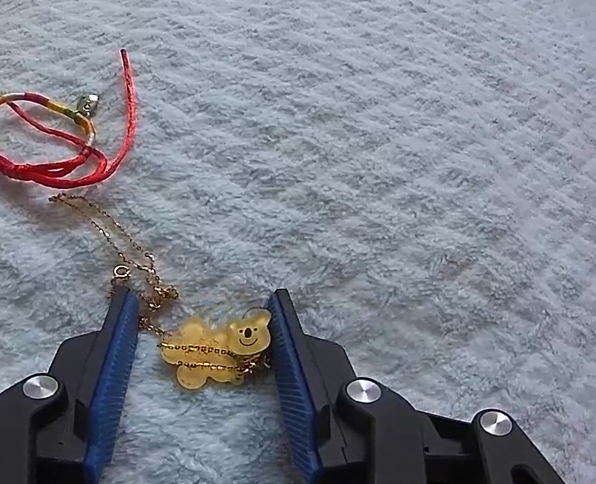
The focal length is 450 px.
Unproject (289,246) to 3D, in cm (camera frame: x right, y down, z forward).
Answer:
(-0.2, 0.1, 13.6)

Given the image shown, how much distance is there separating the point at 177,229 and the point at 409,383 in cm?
8.2

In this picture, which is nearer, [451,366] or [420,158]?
[451,366]

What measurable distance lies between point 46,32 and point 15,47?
0.059 ft

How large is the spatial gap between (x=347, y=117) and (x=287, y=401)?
117 millimetres

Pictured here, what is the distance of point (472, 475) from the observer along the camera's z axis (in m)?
0.07

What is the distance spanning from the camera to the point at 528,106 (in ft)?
0.68

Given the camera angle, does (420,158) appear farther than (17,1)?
No

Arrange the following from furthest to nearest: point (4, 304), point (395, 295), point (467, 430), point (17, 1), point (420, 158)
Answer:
1. point (17, 1)
2. point (420, 158)
3. point (395, 295)
4. point (4, 304)
5. point (467, 430)

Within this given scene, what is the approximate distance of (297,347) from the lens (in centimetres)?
10.0

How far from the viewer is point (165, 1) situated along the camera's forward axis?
203 mm

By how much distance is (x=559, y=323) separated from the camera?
139mm

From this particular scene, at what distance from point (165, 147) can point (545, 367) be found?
0.15 meters

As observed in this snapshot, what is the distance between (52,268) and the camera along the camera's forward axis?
11.6 cm

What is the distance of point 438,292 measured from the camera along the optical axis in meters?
0.14

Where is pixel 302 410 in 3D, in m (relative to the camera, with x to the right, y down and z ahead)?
(0.002, 0.032, 0.083)

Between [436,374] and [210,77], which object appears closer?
[436,374]

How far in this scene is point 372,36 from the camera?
213 millimetres

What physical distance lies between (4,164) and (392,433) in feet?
0.47

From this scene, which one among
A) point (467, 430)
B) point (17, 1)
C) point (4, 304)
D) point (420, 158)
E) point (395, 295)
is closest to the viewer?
point (467, 430)

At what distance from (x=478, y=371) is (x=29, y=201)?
15.1cm

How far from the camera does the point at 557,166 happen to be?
18.6 cm

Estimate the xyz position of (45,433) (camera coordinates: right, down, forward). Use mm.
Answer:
(-41, 34, 63)
